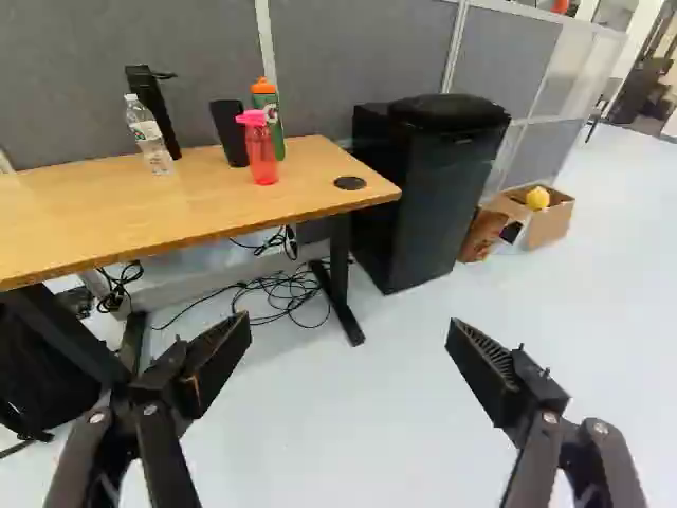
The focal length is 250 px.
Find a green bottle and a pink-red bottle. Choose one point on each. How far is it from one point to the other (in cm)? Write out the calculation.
Green bottle: pixel (264, 92), depth ≈ 72.5 cm
Pink-red bottle: pixel (257, 134), depth ≈ 62.9 cm
Gap across the image ≈ 17.4 cm
Depth gap = 72.5 - 62.9 = 9.6 cm
Straight-line distance = sqrt(gap across the image^2 + depth gap^2) = sqrt(17.4^2 + 9.6^2) = 19.9 cm
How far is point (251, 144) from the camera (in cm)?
64.2
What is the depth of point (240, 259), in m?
1.344
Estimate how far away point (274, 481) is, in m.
0.763
